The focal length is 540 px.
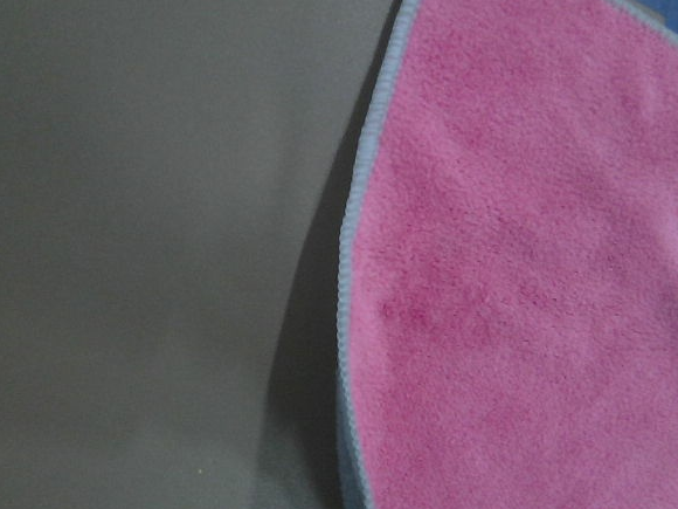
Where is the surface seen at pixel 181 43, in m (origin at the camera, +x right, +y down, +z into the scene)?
(-0.048, -0.064, 0.166)

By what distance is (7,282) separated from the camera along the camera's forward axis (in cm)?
15.5

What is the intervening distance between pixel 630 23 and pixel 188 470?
0.234 m

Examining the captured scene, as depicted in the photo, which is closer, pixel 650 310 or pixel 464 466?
pixel 464 466

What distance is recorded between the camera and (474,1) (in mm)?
195

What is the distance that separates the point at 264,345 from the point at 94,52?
10.3 cm

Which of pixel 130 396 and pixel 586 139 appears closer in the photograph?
pixel 130 396

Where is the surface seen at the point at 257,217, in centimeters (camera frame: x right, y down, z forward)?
(-2.6, -1.2, 17.6)

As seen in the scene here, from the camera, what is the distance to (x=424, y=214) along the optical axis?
0.191 metres

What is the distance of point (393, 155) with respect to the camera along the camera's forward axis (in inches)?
7.35

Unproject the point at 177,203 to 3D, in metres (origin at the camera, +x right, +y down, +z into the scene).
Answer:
(-0.050, -0.016, 0.168)

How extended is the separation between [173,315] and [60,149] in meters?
0.059

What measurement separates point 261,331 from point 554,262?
114mm

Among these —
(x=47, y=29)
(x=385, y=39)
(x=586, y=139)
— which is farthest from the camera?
(x=586, y=139)

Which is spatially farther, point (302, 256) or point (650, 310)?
point (650, 310)

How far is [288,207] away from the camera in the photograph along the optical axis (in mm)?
179

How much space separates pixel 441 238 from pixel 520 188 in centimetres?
3.7

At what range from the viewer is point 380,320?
7.33 inches

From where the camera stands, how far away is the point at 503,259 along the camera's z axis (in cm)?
20.1

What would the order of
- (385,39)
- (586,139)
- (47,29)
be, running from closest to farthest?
(47,29), (385,39), (586,139)

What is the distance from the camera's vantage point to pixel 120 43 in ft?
0.529

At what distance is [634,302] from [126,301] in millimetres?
192

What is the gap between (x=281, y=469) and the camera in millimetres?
182
